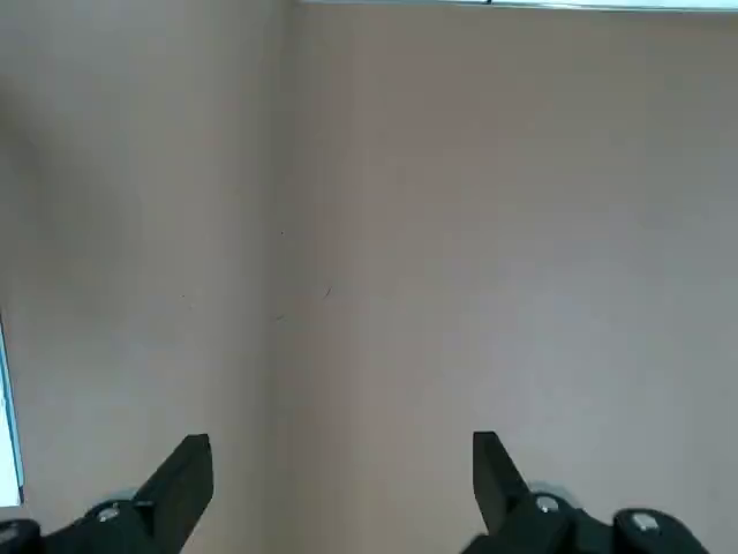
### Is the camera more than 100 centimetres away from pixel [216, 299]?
No.

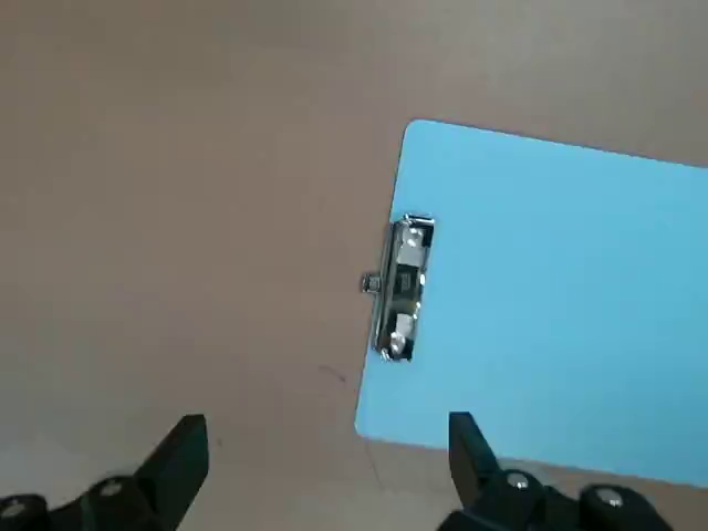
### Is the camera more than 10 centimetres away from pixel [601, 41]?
Yes.

